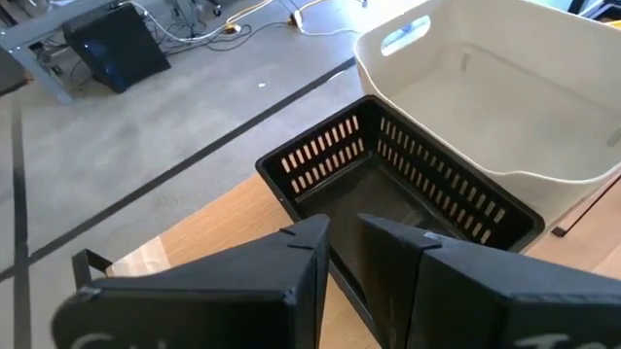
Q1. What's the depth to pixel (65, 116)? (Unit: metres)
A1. It's about 2.131 m away.

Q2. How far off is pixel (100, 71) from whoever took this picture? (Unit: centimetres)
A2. 206.2 cm from the camera.

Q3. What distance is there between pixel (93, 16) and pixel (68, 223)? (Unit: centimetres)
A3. 133.3 cm

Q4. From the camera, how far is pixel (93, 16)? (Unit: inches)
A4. The depth is 77.7 in.

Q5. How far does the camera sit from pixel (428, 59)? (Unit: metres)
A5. Close to 0.338 m.

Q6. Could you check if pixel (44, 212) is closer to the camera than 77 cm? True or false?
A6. false

